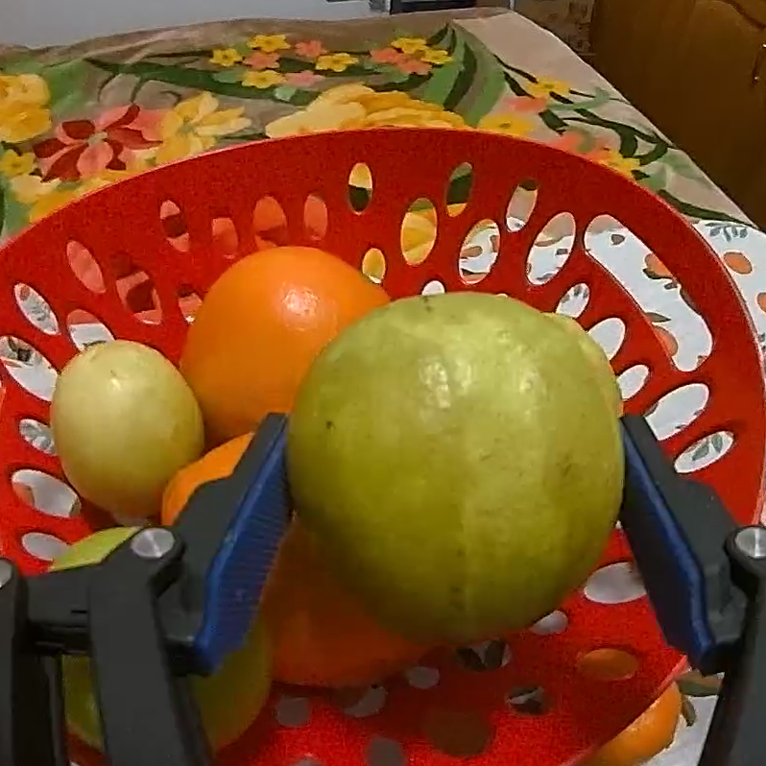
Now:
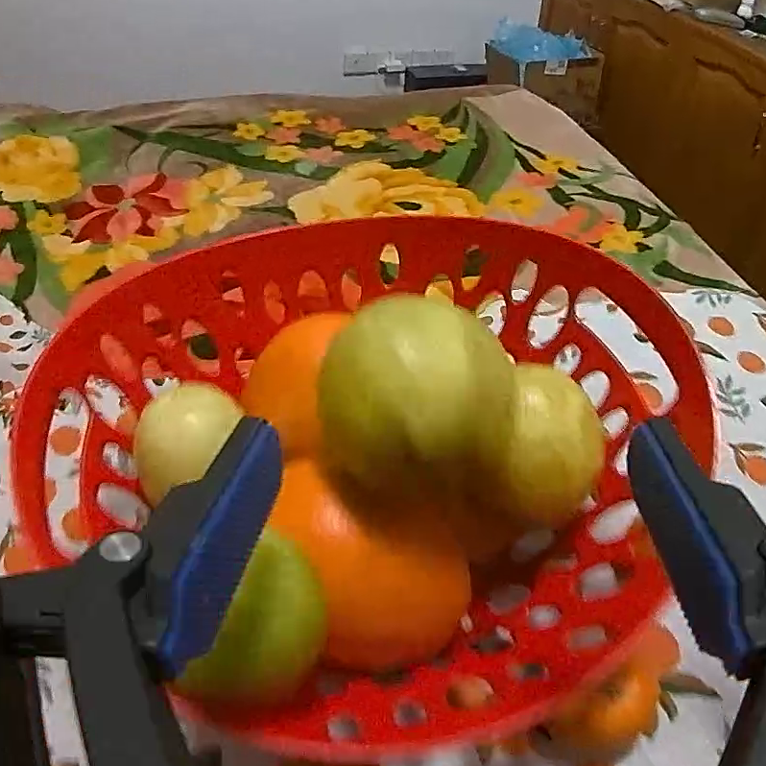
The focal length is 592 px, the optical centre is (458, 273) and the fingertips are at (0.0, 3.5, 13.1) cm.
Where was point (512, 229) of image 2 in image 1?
[508, 145]
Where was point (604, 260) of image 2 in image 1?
[619, 181]
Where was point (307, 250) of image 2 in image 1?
[263, 171]
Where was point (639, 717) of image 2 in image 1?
[660, 731]
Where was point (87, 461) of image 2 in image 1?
out of view
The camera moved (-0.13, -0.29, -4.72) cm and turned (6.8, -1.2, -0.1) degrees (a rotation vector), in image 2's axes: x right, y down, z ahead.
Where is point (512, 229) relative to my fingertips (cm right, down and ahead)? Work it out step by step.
In image 1: (508, 145)
Lens distortion: too large to triangulate
Estimated depth ≈ 27.7 cm
Right of the camera = (x − centre x) × depth / focal length = (512 − 458) × 27.7 / 592 = 2.5 cm
Down from the camera = (y − centre y) × depth / focal length = (229 − 273) × 27.7 / 592 = -2.1 cm
Offset = (right, down, depth) − fingertips = (2.5, -2.1, 27.7) − (0.0, 3.5, 13.1) = (2.5, -5.6, 14.6) cm
Would closing now pinch that exact spot? no
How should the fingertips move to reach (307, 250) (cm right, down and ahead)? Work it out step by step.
In image 1: (263, 171)
Lens distortion: too large to triangulate
Estimated depth ≈ 28.1 cm
Right of the camera = (x − centre x) × depth / focal length = (307 − 458) × 28.1 / 592 = -7.2 cm
Down from the camera = (y − centre y) × depth / focal length = (250 − 273) × 28.1 / 592 = -1.1 cm
Offset = (right, down, depth) − fingertips = (-7.2, -1.1, 28.1) − (0.0, 3.5, 13.1) = (-7.2, -4.6, 15.0) cm
Would closing now pinch that exact spot? no
